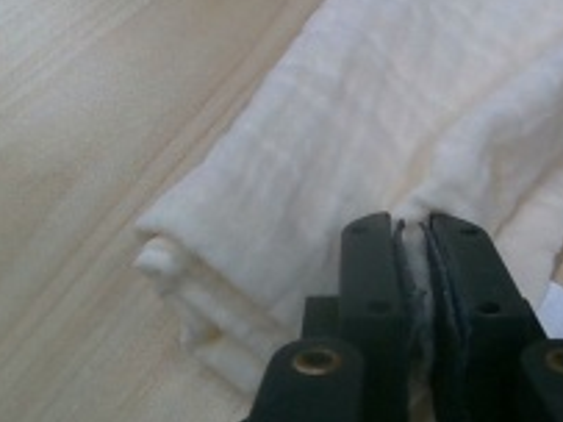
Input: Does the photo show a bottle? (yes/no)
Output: No.
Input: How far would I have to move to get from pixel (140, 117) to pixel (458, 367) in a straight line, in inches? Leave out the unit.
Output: 4.0
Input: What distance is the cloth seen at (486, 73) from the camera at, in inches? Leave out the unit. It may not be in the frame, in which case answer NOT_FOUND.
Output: 5.0
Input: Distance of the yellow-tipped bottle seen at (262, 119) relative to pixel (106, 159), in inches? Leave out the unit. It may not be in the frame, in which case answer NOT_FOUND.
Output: NOT_FOUND
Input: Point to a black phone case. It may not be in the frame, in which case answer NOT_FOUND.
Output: NOT_FOUND
